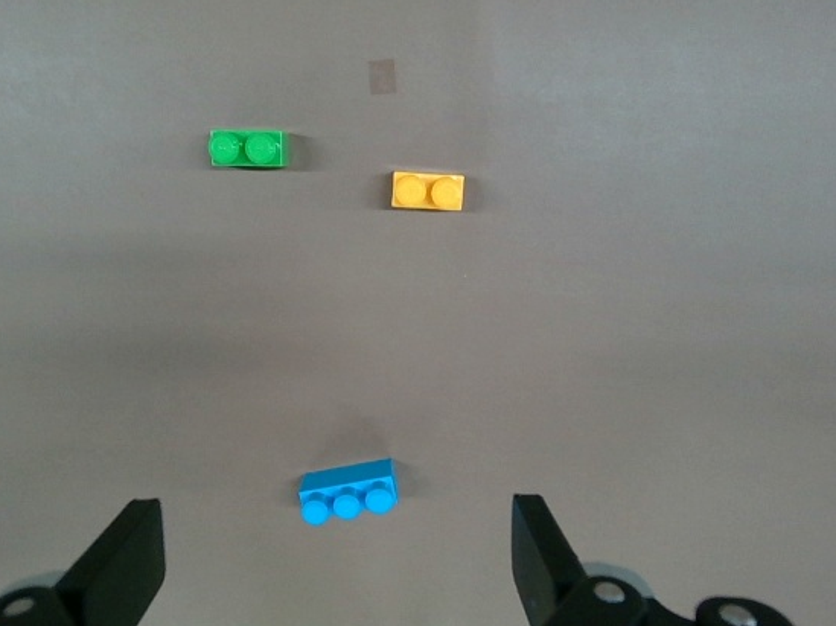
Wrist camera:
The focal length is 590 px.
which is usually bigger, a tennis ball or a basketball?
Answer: a basketball is much bigger than a tennis ball.
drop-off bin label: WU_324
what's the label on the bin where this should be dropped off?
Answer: it's WU_324
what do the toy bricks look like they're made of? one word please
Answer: plastic
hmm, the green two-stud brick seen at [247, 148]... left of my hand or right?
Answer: left
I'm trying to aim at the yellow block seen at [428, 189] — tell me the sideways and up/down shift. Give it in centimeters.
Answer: right 5 cm, up 11 cm
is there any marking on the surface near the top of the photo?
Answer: yeah, there's a small, slightly darker rectangular patch on the grey surface.
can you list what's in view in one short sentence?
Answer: there's a green brick, a yellow brick, a blue brick and two black gripper fingers on a grey surface.
